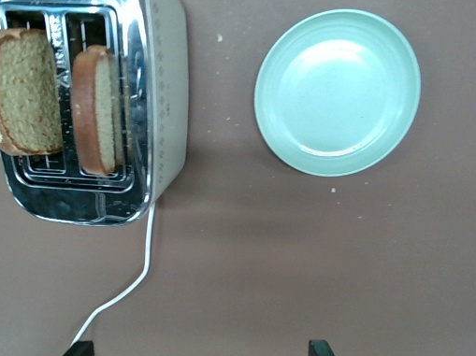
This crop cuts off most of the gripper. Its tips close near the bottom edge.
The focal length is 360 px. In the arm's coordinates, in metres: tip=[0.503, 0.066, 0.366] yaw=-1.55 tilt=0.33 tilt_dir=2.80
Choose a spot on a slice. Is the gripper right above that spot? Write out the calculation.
Slice: at (13, 69)
Spot straight below the gripper: (248, 153)
Error right in the picture ≈ -0.180 m
Error up in the picture ≈ 0.119 m
Picture right, in the arm's axes = (cos(yaw), sin(yaw)) = (cos(-1.55), sin(-1.55)) = (0.021, -1.000)
Picture up, in the arm's axes = (-sin(yaw), cos(yaw)) = (1.000, 0.021)
Move = error right × picture right + error up × picture up = -0.180 × (0.021, -1.000) + 0.119 × (1.000, 0.021) = (0.115, 0.182) m
Target = tip + move = (0.503, 0.066) + (0.115, 0.182) = (0.618, 0.248) m
Distance to move = √(0.115² + 0.182²) = 0.215 m
Lined up (within 0.02 m)? 0.215 ≥ 0.02, so no
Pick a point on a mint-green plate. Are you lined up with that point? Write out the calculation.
Mint-green plate: at (338, 94)
Spot straight below the gripper: (248, 153)
Error right in the picture ≈ 0.114 m
Error up in the picture ≈ 0.078 m
Picture right, in the arm's axes = (cos(yaw), sin(yaw)) = (cos(-1.55), sin(-1.55)) = (0.021, -1.000)
Picture up, in the arm's axes = (-sin(yaw), cos(yaw)) = (1.000, 0.021)
Move = error right × picture right + error up × picture up = 0.114 × (0.021, -1.000) + 0.078 × (1.000, 0.021) = (0.080, -0.112) m
Target = tip + move = (0.503, 0.066) + (0.080, -0.112) = (0.583, -0.046) m
Distance to move = √(0.080² + (-0.112)²) = 0.138 m
Lined up (within 0.02 m)? 0.138 ≥ 0.02, so no
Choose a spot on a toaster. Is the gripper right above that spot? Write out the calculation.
Toaster: at (136, 20)
Spot straight below the gripper: (248, 153)
Error right in the picture ≈ -0.084 m
Error up in the picture ≈ 0.154 m
Picture right, in the arm's axes = (cos(yaw), sin(yaw)) = (cos(-1.55), sin(-1.55)) = (0.021, -1.000)
Picture up, in the arm's axes = (-sin(yaw), cos(yaw)) = (1.000, 0.021)
Move = error right × picture right + error up × picture up = -0.084 × (0.021, -1.000) + 0.154 × (1.000, 0.021) = (0.152, 0.087) m
Target = tip + move = (0.503, 0.066) + (0.152, 0.087) = (0.655, 0.153) m
Distance to move = √(0.152² + 0.087²) = 0.175 m
Lined up (within 0.02 m)? 0.175 ≥ 0.02, so no
